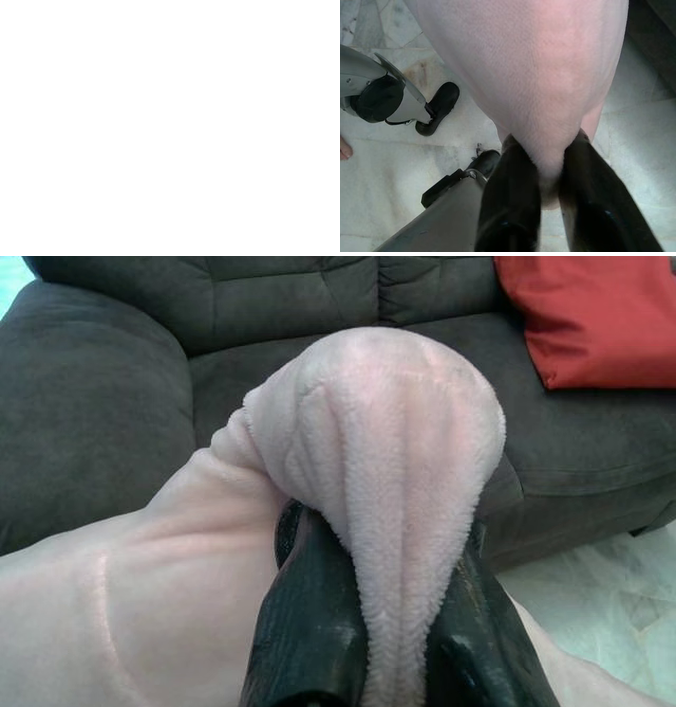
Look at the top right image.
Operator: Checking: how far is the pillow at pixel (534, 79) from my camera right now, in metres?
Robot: roughly 0.058 m
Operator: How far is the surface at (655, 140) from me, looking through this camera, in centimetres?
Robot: roughly 63.2 cm
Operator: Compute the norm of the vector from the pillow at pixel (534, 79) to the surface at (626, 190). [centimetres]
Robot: roughly 4.1 cm
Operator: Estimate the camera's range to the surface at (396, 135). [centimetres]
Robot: roughly 68.9 cm
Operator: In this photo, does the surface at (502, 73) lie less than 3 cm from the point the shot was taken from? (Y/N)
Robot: N
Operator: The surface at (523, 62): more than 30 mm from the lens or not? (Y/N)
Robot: Y
